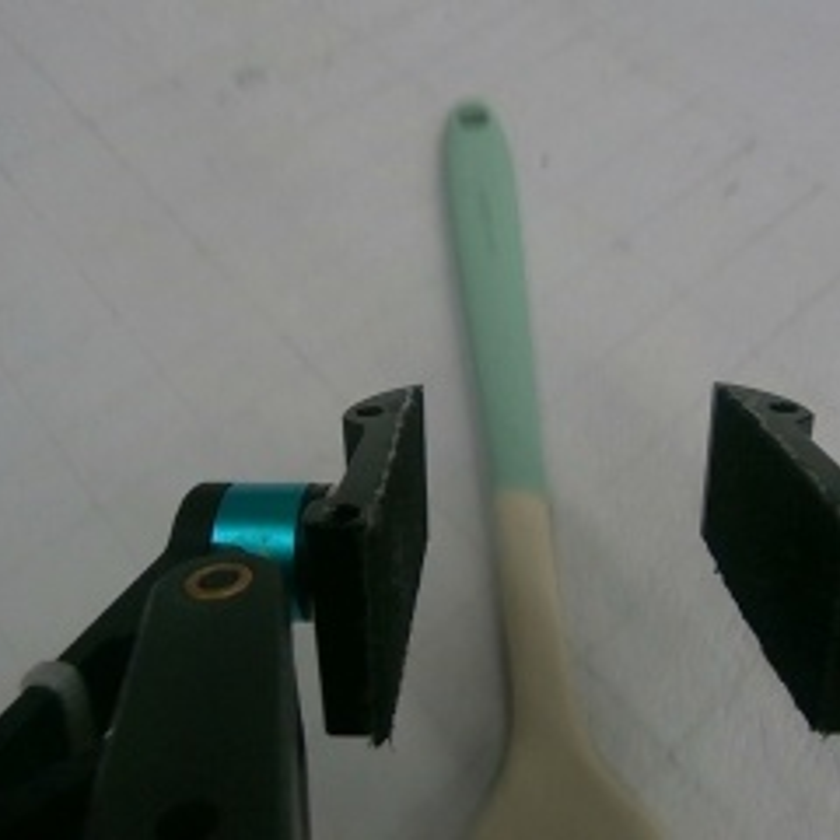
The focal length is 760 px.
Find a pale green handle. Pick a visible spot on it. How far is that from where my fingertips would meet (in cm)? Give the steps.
Where the fingertips would meet: at (550, 463), depth ≈ 11.2 cm
Pale green handle: at (477, 148), depth ≈ 18.6 cm
Forward = object depth − fingertip depth = 18.6 − 11.2 = 7.4 cm
Right of the fingertips ≈ -1.2 cm
Down from the fingertips ≈ -7.3 cm
Total distance = √(forward² + right² + down²) = √(7.4² + (-1.2)² + (-7.3)²) = 10.5 cm
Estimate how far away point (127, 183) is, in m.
0.182
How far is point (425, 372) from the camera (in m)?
0.156
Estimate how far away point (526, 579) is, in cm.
13.4
